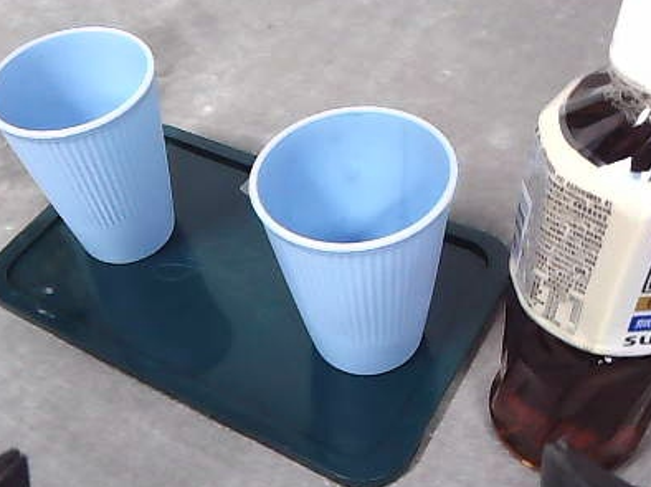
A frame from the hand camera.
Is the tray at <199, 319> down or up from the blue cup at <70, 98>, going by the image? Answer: down
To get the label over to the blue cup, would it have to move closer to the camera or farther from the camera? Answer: farther
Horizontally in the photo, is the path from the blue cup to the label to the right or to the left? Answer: right
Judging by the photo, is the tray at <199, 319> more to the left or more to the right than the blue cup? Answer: right
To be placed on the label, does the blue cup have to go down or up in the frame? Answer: down
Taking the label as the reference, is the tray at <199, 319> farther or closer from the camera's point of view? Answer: farther
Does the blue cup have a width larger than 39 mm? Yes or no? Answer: yes
